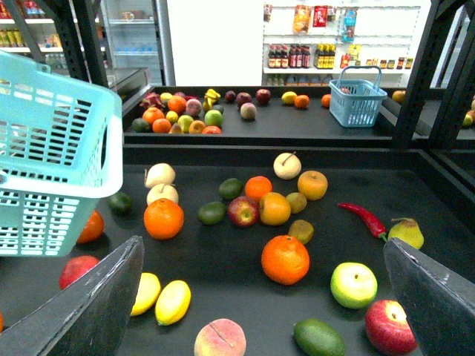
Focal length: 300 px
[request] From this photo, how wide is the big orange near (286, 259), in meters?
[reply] ~0.097 meters
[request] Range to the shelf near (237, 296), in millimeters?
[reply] ~585 millimeters
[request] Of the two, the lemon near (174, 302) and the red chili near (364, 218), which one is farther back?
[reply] the red chili
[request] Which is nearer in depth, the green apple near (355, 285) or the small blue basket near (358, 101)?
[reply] the green apple
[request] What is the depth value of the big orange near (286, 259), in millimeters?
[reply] ~577 millimeters
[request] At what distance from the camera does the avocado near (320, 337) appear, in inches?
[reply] ~18.1 inches
